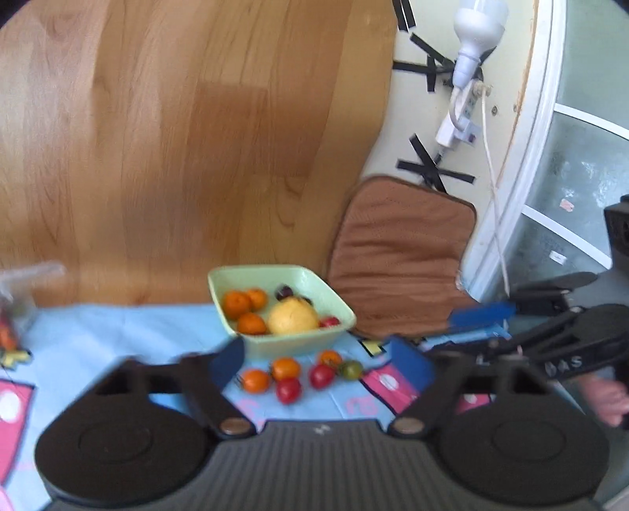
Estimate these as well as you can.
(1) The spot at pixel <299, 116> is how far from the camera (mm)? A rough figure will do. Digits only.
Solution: 346
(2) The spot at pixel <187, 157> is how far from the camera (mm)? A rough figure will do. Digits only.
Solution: 326
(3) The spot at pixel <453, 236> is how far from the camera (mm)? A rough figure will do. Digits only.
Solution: 608
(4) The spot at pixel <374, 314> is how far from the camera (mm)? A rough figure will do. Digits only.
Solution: 474
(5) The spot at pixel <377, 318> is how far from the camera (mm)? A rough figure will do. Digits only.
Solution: 463
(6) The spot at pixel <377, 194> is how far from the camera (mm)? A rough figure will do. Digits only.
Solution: 474
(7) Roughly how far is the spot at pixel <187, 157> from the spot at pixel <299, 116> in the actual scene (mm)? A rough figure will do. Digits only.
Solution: 155
